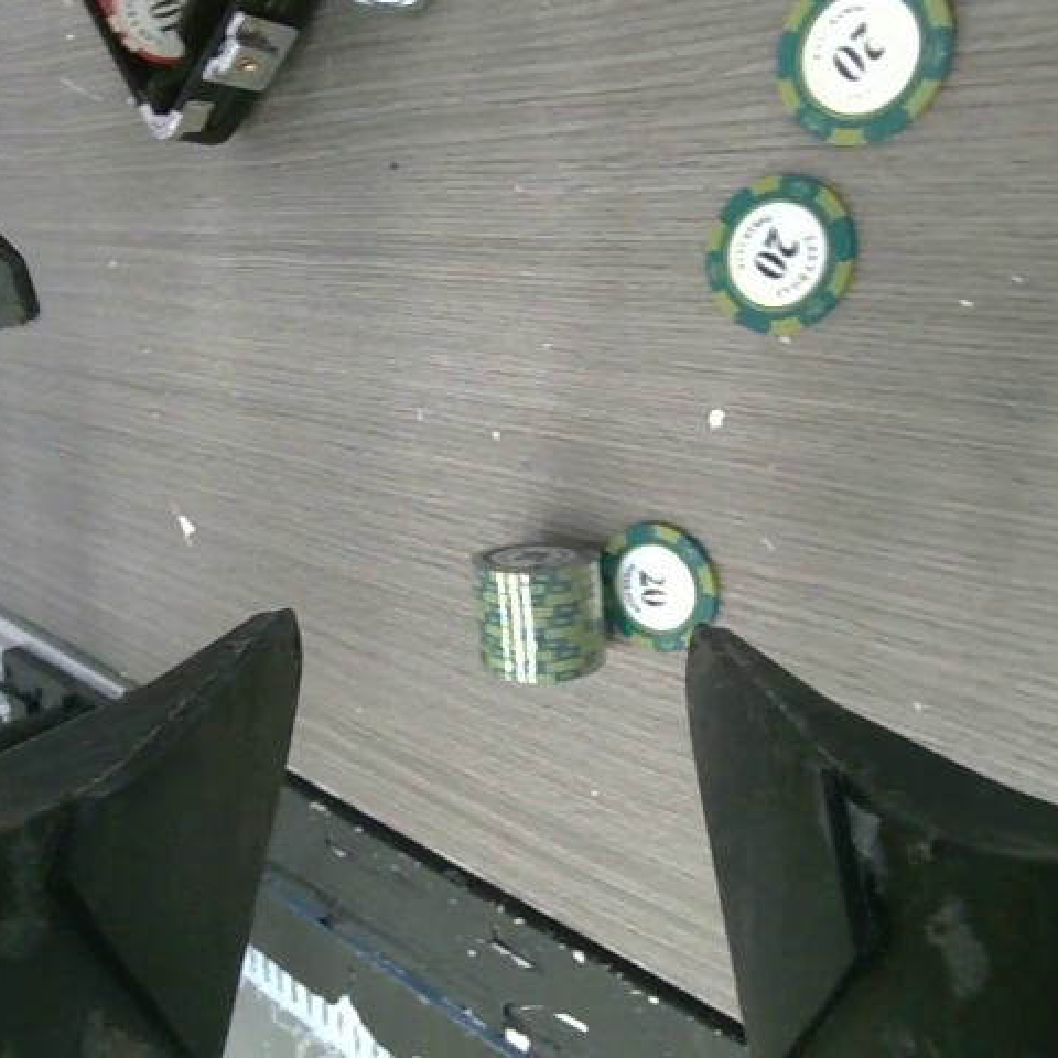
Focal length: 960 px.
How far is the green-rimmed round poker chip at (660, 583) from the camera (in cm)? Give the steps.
Real size ≈ 4.0 cm
Opposite edges: (660, 523), (660, 651)
Apparent size = 651 - 523 = 128 px
Depth = focal length * real size / apparent size = 960 * 4.0 / 128 = 30.0 cm
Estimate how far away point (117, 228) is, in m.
0.436
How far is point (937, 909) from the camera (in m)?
0.064
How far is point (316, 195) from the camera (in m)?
0.351
